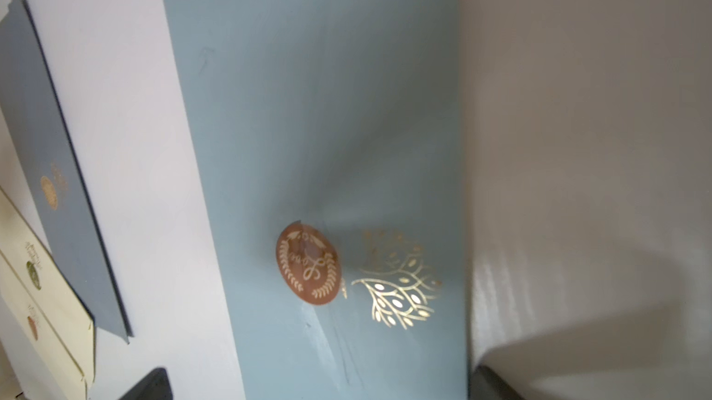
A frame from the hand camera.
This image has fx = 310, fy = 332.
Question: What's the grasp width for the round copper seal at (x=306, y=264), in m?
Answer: Approx. 0.031 m.

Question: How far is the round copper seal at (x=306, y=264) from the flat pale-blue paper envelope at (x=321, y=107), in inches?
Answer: Approx. 2.1 in.

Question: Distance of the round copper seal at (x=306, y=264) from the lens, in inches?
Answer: Approx. 4.7 in.

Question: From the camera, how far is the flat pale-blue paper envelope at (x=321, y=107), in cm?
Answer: Approx. 10.0 cm.

